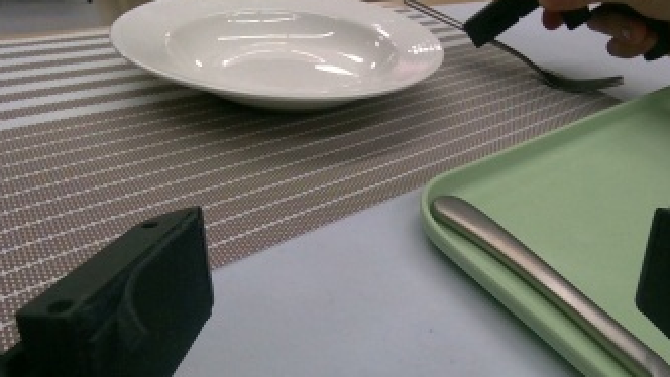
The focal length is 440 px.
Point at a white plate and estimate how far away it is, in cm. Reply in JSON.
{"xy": [287, 49], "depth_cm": 34.0}
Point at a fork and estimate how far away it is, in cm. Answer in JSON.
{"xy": [578, 85], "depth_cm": 36.7}
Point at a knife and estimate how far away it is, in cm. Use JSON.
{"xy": [547, 281], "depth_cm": 17.4}
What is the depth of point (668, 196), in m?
0.245
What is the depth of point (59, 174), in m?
0.207
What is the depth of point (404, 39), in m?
0.326
